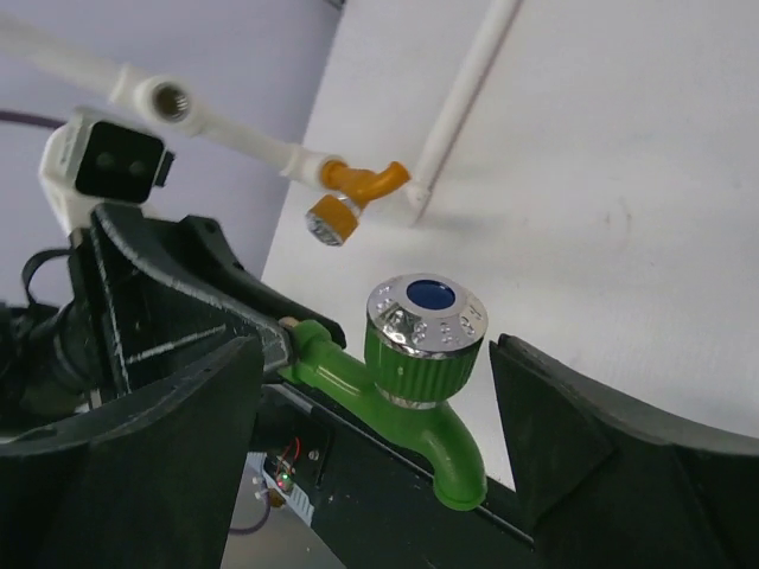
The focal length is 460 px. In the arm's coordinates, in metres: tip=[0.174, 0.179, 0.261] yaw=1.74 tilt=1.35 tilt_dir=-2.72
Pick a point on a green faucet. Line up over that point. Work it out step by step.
Green faucet: pixel (425, 323)
Where the gripper would land: (376, 344)
Error right in the image ≈ 0.017 m
Error up in the image ≈ 0.004 m
Image right, in the arm's axes = (cos(yaw), sin(yaw)) = (cos(1.74), sin(1.74)) = (-0.168, 0.986)
Image up, in the arm's axes = (-sin(yaw), cos(yaw)) = (-0.986, -0.168)
Move = error right * image right + error up * image up = 0.017 * (-0.168, 0.986) + 0.004 * (-0.986, -0.168) = (-0.007, 0.016) m
New position = tip + move = (0.174, 0.179) + (-0.007, 0.016) = (0.167, 0.195) m
Length of the move = sqrt((-0.007)^2 + 0.016^2) = 0.017 m
Lined up before moving (within 0.02 m)? 0.017 < 0.02, so yes
